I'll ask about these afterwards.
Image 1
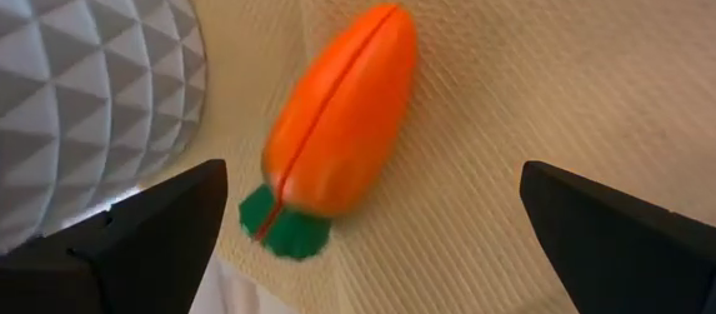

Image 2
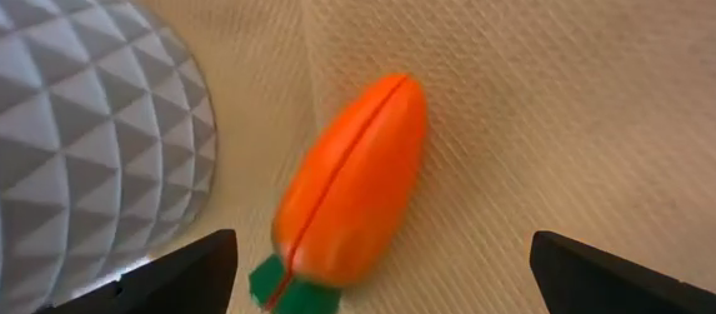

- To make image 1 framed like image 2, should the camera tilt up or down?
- Up
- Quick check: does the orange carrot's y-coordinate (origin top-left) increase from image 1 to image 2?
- Yes
